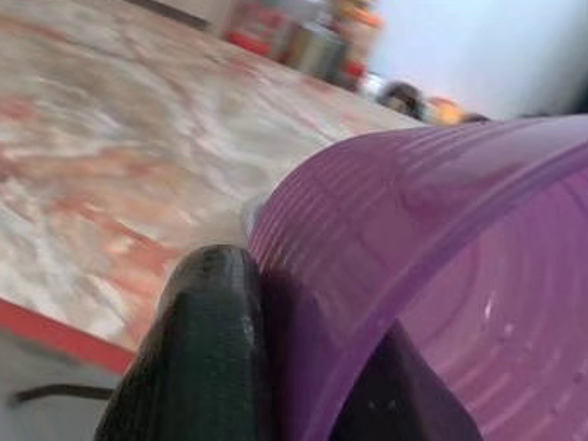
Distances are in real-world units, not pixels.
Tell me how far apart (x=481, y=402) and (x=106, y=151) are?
0.480 metres

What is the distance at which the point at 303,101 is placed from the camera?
99.0 centimetres

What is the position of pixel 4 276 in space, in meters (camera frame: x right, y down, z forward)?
(-0.161, 0.031, 0.368)

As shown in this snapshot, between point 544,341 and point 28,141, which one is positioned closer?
point 544,341

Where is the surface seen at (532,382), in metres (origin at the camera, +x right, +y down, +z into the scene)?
(0.046, 0.031, 0.141)

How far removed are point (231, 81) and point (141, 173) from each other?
1.343 feet

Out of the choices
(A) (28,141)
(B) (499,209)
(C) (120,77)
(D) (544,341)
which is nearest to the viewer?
(B) (499,209)

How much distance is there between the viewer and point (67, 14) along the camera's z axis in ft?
2.974

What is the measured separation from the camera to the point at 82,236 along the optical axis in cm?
43.9

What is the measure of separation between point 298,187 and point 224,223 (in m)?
0.425

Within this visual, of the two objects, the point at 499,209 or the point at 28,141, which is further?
the point at 28,141

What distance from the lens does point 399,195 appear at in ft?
0.258

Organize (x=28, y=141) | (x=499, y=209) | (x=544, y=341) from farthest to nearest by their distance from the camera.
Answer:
1. (x=28, y=141)
2. (x=544, y=341)
3. (x=499, y=209)

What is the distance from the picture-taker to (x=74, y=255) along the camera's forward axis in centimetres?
41.5

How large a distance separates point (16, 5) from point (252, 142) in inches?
15.11

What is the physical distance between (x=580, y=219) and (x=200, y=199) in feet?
1.499

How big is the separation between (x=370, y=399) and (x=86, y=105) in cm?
63.1

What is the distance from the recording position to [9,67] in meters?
0.656

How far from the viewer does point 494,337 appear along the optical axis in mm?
146

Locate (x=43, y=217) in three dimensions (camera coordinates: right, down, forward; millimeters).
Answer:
(-163, -2, 437)

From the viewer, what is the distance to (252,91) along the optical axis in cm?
92.9

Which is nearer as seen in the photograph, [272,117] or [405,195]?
[405,195]

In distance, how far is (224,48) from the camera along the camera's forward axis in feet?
3.621
